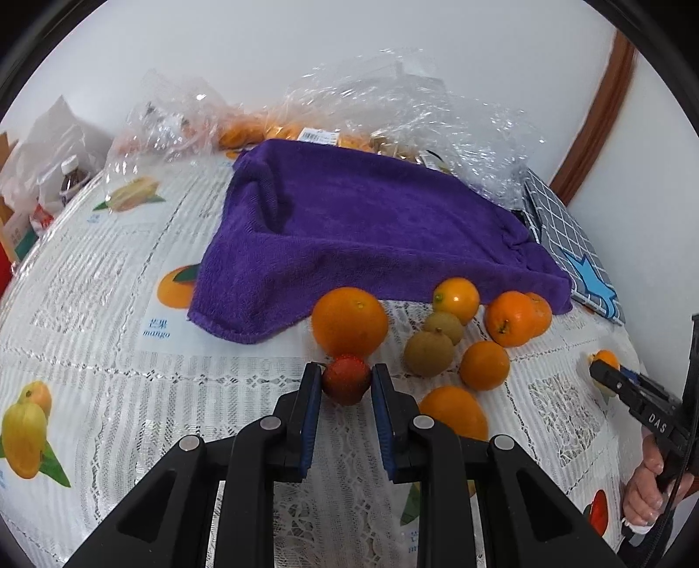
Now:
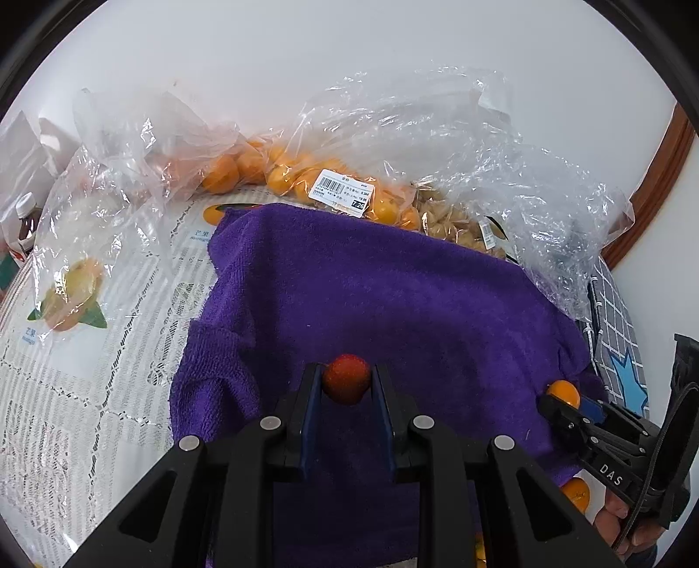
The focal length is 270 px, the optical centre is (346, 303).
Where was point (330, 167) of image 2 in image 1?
[308, 126]
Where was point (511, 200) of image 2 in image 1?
[444, 136]
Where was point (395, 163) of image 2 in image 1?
[354, 120]
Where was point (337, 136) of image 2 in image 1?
[311, 106]
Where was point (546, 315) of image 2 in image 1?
[485, 210]
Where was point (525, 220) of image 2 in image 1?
[457, 148]
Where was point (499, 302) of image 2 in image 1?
[440, 198]
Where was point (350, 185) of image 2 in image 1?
[323, 135]
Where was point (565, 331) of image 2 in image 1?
[503, 219]
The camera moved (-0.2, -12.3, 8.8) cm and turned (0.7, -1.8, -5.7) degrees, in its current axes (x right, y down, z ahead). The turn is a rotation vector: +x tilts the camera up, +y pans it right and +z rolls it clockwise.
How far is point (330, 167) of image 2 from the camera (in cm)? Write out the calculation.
In image 1: (308, 126)
Lens distortion: too large to triangulate
Depth: about 25.4 cm
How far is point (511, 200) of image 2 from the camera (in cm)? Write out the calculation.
In image 1: (444, 136)
Lens distortion: too large to triangulate
Depth: about 25.6 cm
